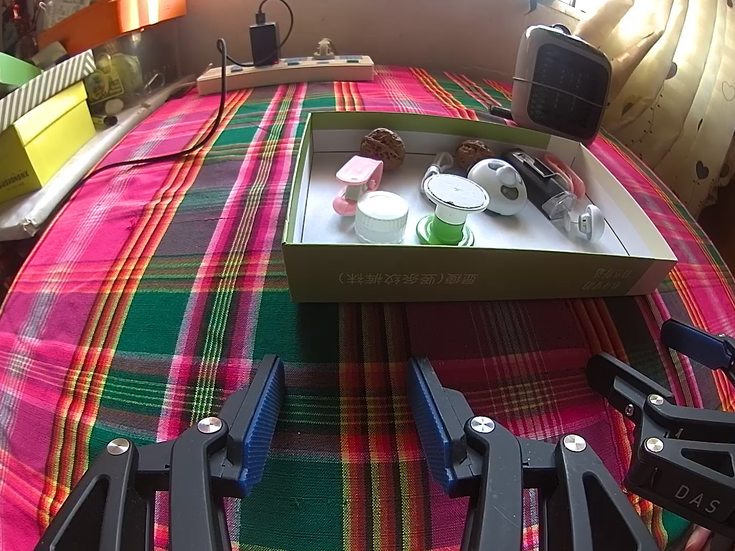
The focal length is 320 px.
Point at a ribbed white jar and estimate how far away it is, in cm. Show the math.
Position in the image: (381, 217)
Opposite edges: (355, 214), (406, 220)
Apparent size = sqrt((406 - 355)^2 + (220 - 214)^2) = 51 px
Real size: about 2.6 cm
Depth = focal length * real size / apparent size = 320 * 2.6 / 51 = 16.3 cm
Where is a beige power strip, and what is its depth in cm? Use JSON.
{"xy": [287, 73], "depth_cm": 37.1}
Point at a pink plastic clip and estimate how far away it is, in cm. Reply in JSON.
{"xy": [358, 178], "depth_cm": 16.6}
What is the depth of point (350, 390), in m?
0.12
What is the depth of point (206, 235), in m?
0.18
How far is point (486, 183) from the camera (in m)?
0.18
